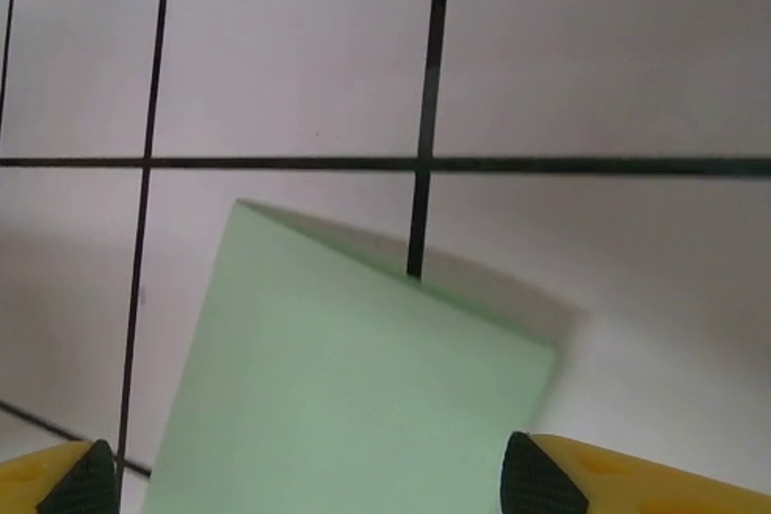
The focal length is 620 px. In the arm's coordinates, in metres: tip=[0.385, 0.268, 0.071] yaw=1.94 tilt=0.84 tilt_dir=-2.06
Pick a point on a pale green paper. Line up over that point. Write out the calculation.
Pale green paper: pixel (350, 405)
Spot straight below the gripper: (459, 421)
Gap right in the picture ≈ -0.029 m
Gap up in the picture ≈ 0.002 m
Picture right, in the arm's axes = (cos(yaw), sin(yaw)) = (cos(1.94), sin(1.94)) = (-0.361, 0.933)
Picture up, in the arm's axes = (-sin(yaw), cos(yaw)) = (-0.933, -0.361)
Move = gap right × picture right + gap up × picture up = -0.029 × (-0.361, 0.933) + 0.002 × (-0.933, -0.361) = (0.009, -0.028) m
Goal = tip + move = (0.385, 0.268) + (0.009, -0.028) = (0.394, 0.240) m
Length of the move = √(0.009² + (-0.028)²) = 0.029 m
Lined up before moving (within 0.02 m)? 0.029 ≥ 0.02, so no
